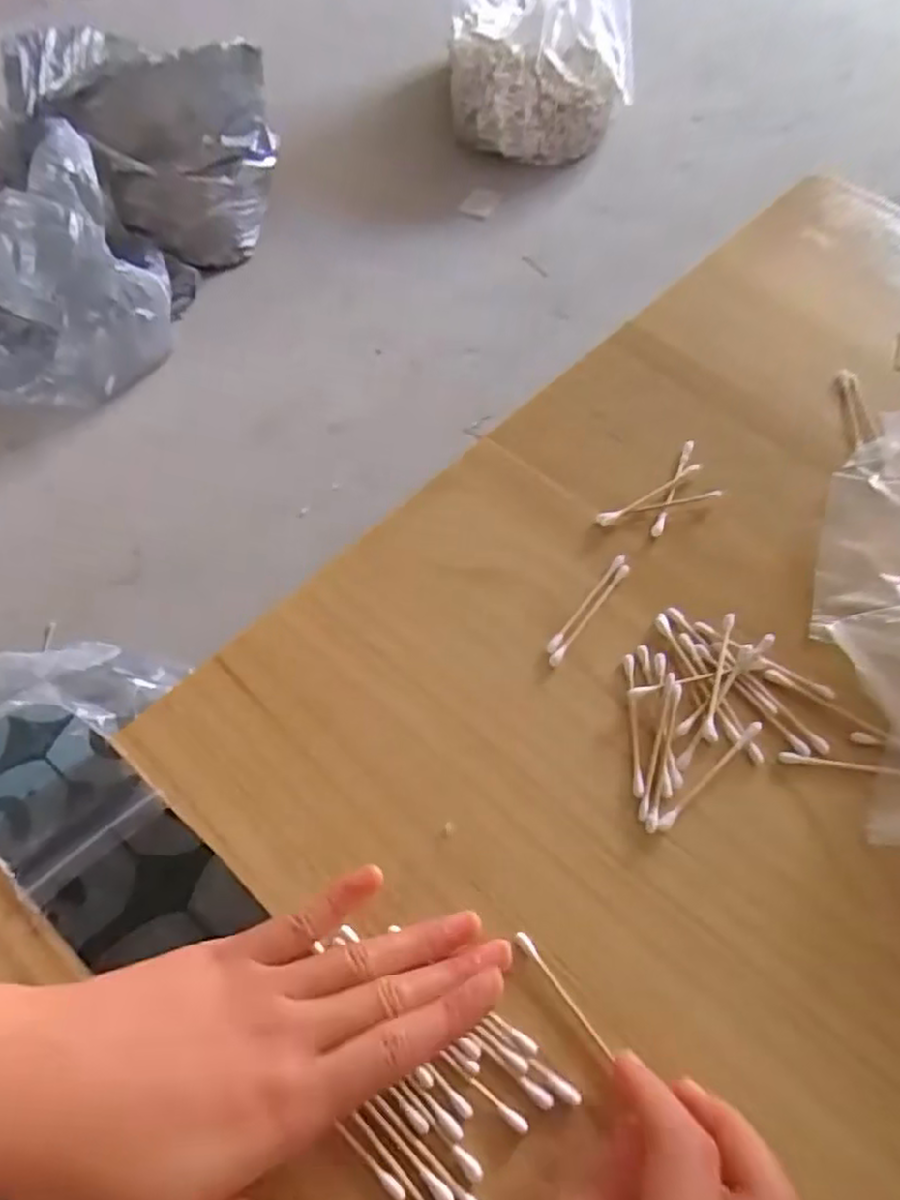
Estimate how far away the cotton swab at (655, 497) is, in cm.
39.1
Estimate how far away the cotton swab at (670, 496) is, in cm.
39.3
